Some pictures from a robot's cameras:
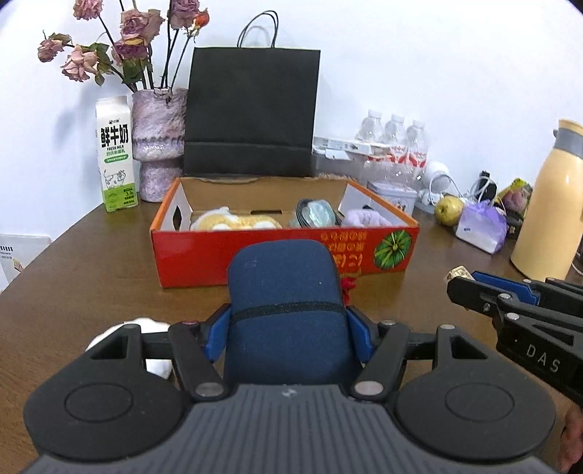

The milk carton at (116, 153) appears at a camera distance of 43.3 centimeters.
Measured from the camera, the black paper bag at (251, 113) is 47.4 centimeters away.
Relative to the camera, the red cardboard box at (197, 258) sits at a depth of 27.3 centimeters.
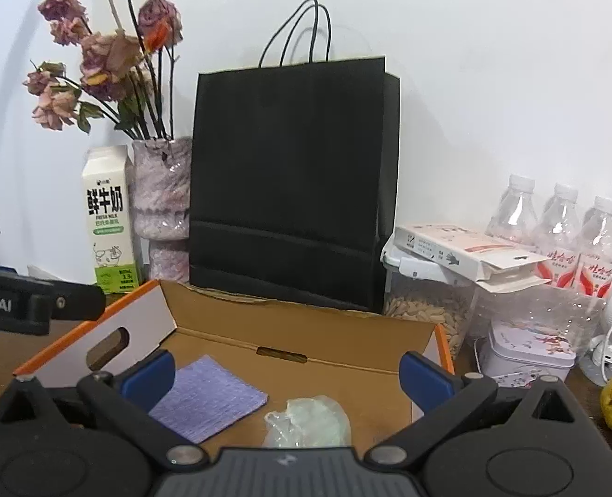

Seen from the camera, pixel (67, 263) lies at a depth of 83.7 centimeters.
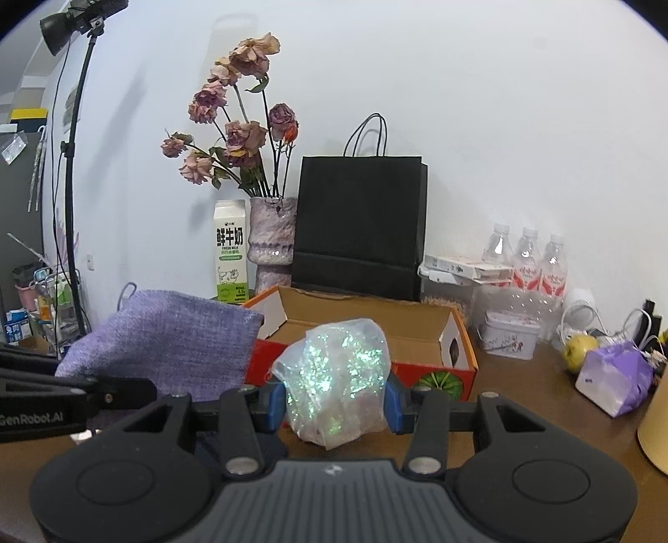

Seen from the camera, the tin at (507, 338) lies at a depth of 47.8 centimeters.
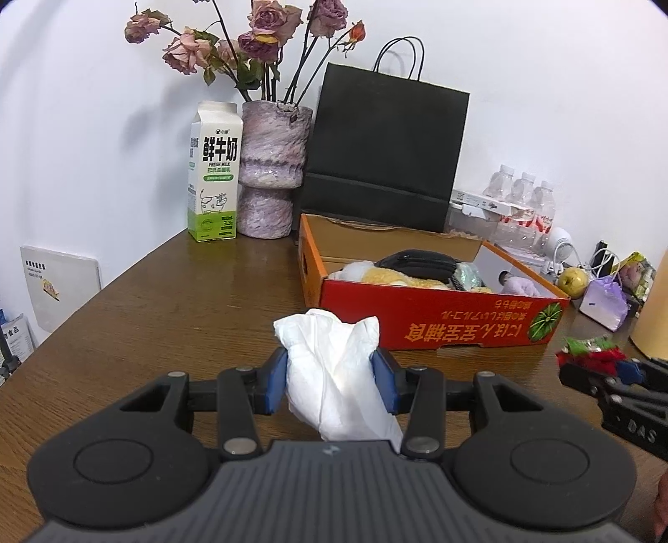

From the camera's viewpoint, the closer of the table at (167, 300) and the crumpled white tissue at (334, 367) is the crumpled white tissue.
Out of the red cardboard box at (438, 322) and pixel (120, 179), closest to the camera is the red cardboard box at (438, 322).
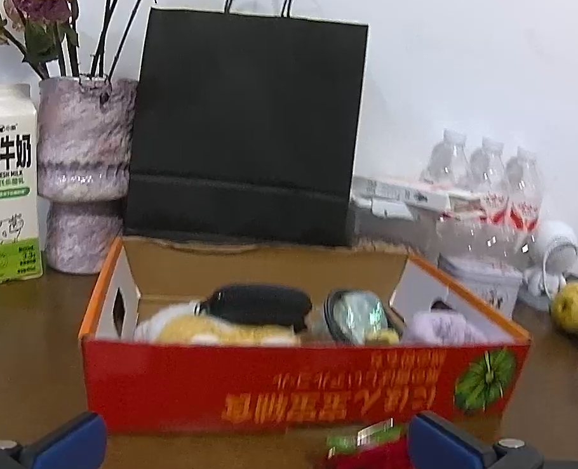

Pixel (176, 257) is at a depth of 48.0 centimeters.
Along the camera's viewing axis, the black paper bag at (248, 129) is 52.4 centimeters out.
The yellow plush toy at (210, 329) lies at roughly 29.8 centimeters from the camera.
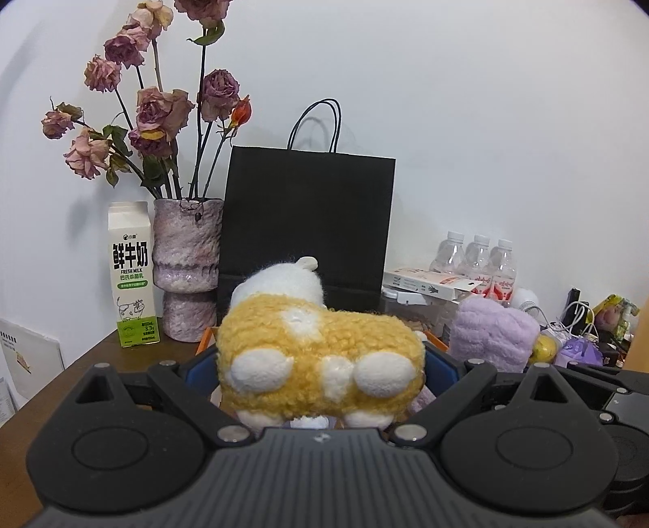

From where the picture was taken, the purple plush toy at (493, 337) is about 14.4 centimeters away.
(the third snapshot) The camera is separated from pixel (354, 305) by 55.2 centimeters.
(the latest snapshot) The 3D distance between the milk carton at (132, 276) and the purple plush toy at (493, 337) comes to 47.1 centimeters.
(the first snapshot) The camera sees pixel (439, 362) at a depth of 6.9 centimeters.
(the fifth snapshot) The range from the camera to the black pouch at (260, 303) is 31.7 centimeters.
